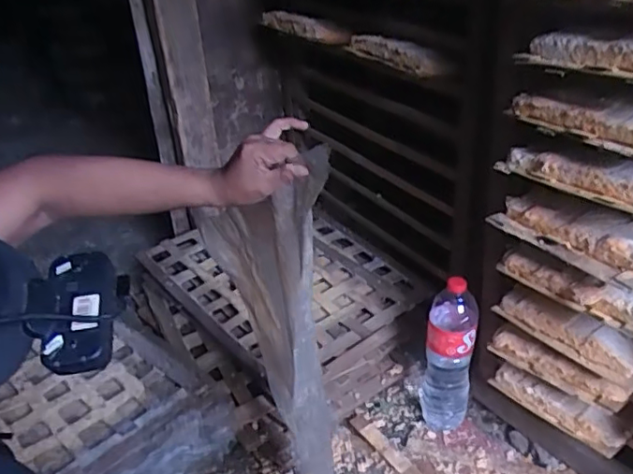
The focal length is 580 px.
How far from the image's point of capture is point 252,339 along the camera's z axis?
3.638 feet

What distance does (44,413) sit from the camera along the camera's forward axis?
0.990m

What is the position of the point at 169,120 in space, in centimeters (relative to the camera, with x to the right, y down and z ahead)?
(-35.9, -28.5, 145.8)

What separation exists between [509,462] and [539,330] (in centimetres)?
28.6

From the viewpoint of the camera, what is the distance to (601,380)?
805 millimetres

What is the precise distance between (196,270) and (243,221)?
451 mm

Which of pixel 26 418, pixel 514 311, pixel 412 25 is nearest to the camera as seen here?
pixel 514 311

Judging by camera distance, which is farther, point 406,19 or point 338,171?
point 338,171

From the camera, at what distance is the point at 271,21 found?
130.4 centimetres

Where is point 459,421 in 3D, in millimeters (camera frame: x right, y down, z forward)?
(270, 350, 1074)

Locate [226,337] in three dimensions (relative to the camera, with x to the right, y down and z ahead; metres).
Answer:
(-0.178, 0.199, 1.159)

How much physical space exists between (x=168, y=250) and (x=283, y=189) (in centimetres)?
81.7

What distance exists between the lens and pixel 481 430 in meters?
1.064

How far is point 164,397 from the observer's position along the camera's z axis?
970mm

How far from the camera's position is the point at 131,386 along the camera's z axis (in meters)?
1.024

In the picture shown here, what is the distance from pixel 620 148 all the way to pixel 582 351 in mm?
311

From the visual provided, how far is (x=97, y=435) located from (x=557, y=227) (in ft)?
2.484

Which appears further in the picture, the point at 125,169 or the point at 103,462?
the point at 103,462

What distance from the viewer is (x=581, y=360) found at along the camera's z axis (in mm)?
811

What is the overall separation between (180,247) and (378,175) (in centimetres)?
50.8

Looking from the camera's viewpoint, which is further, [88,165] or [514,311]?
[514,311]

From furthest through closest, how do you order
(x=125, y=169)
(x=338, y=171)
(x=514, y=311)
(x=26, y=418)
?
(x=338, y=171), (x=26, y=418), (x=514, y=311), (x=125, y=169)

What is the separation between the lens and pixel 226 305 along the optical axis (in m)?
1.202
